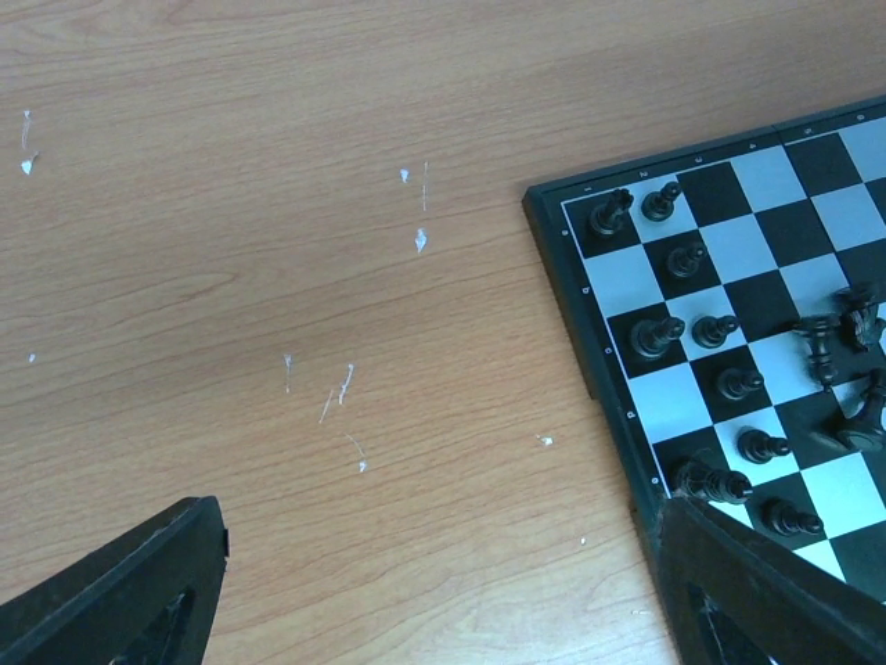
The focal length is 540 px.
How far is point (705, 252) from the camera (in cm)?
27.3
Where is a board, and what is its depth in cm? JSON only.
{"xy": [782, 201], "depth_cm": 28.1}
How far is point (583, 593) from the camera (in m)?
0.253
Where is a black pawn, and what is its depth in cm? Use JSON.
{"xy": [656, 207], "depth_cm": 27.1}
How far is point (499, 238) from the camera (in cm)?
29.0
